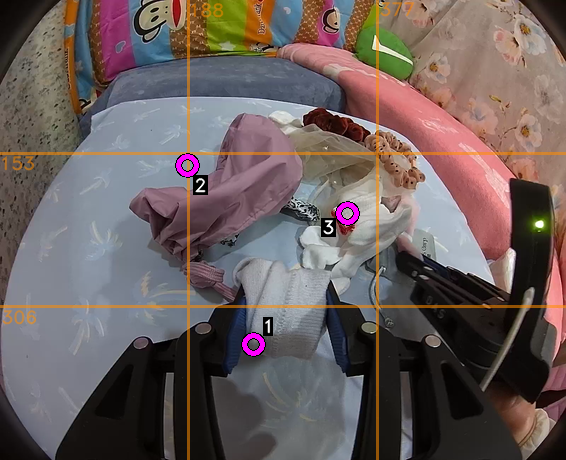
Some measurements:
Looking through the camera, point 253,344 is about 96 mm away.
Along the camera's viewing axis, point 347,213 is 181 mm out.
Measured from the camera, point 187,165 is 221 mm away.
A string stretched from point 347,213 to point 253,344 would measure 130 mm.
